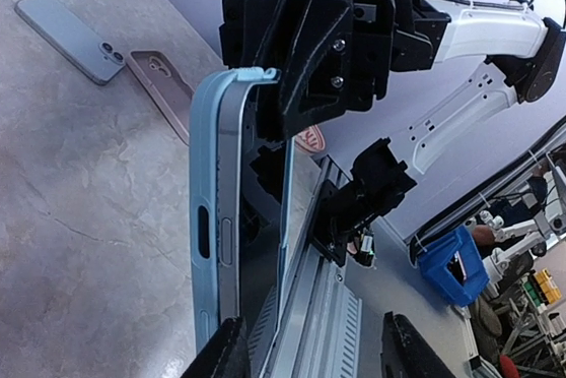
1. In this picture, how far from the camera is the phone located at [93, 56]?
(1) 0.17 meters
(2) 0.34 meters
(2) 0.34 meters
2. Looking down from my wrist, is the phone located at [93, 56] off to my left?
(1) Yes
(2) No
(1) Yes
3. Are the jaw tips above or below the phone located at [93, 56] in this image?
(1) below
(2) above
(1) below
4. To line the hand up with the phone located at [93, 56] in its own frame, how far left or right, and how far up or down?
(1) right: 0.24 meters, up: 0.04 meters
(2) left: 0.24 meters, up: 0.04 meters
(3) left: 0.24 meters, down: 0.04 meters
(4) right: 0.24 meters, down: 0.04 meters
(2) left: 0.24 meters, up: 0.04 meters
